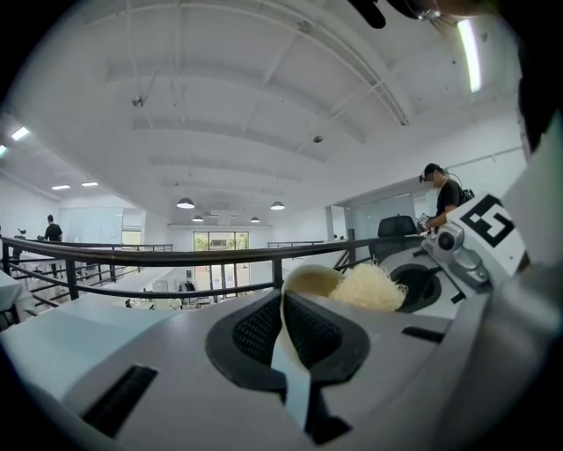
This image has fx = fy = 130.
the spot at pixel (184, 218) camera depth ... 594 centimetres
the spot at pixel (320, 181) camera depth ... 474 centimetres
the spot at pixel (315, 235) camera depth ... 528 centimetres
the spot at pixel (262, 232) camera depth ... 703 centimetres
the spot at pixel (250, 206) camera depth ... 684 centimetres
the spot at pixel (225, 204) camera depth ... 636 centimetres
